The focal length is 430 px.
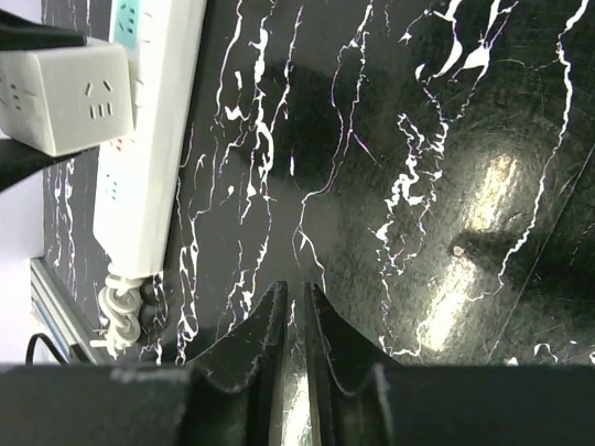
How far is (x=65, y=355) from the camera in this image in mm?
592

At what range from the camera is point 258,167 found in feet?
0.848

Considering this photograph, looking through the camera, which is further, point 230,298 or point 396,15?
point 230,298

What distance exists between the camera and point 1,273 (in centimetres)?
66.9

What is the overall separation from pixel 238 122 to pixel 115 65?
3.17 inches

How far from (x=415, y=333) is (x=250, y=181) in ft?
0.436

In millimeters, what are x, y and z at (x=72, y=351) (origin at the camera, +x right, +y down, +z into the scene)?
(-290, 166, 548)

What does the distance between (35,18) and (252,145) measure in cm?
44.1

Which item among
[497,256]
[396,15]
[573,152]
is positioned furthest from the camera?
[396,15]

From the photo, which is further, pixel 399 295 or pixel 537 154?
pixel 399 295

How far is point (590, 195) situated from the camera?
14.0 cm

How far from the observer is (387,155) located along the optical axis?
0.194 meters

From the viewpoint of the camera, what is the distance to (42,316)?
0.667m

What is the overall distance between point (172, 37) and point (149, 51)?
19 mm

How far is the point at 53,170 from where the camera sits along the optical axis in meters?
0.547

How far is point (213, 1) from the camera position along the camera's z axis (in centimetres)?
27.4

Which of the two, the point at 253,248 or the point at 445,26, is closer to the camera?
the point at 445,26

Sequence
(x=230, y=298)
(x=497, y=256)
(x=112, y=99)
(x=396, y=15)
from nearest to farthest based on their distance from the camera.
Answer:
(x=497, y=256) < (x=396, y=15) < (x=112, y=99) < (x=230, y=298)

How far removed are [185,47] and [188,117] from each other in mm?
48

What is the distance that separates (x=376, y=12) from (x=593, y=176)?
0.112 meters

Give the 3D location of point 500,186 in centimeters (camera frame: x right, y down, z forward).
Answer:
(7.6, -1.4, 16.0)

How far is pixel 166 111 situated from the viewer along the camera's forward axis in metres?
0.294

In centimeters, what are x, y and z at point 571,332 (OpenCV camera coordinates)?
(9.6, 3.8, 14.8)
